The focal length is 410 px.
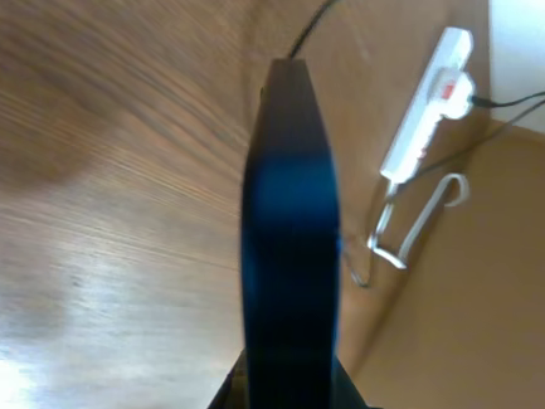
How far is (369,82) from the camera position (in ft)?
1.39

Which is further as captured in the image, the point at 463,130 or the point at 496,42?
the point at 463,130

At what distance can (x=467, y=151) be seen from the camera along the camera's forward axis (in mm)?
874

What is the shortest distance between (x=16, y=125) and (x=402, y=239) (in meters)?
0.68

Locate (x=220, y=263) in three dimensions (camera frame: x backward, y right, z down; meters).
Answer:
(-0.352, -0.044, 0.051)

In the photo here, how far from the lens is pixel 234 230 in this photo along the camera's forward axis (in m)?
0.35

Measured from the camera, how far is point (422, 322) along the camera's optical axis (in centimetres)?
90.0

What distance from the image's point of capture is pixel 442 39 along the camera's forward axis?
51.3 cm

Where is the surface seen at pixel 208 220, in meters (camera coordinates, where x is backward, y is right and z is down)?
(-0.319, -0.049, 0.013)

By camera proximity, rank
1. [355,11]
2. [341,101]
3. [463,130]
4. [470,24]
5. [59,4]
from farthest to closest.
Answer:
[463,130], [470,24], [341,101], [355,11], [59,4]

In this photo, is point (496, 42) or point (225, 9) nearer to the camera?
point (225, 9)

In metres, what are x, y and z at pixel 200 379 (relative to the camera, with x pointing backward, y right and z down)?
(-0.405, -0.071, 0.174)

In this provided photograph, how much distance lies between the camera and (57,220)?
225 mm

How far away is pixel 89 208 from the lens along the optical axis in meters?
0.24

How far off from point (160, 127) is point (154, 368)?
0.21 metres

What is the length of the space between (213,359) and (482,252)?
70.2cm

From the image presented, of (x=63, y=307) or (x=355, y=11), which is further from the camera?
(x=355, y=11)

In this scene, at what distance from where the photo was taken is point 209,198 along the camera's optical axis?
0.31 m

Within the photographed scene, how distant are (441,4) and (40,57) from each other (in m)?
0.46

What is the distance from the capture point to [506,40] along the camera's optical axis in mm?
661

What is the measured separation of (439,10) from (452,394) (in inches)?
29.02

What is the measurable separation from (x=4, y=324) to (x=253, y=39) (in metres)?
0.23

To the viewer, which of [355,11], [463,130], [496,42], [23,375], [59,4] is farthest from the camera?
[463,130]
